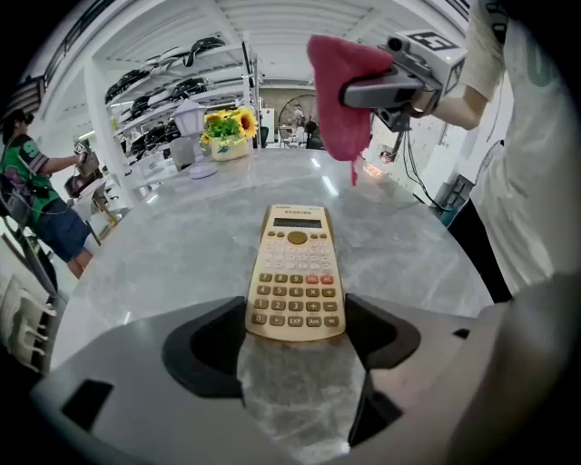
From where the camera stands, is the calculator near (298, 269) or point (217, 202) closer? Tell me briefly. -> the calculator near (298, 269)
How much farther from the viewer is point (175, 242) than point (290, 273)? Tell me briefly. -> 1.6in farther.
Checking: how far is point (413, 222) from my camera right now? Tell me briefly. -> Somewhere near 7.8in.
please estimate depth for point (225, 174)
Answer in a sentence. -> I'd say 12.2in.
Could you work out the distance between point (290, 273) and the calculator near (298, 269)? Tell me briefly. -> Looks like 0.3in.
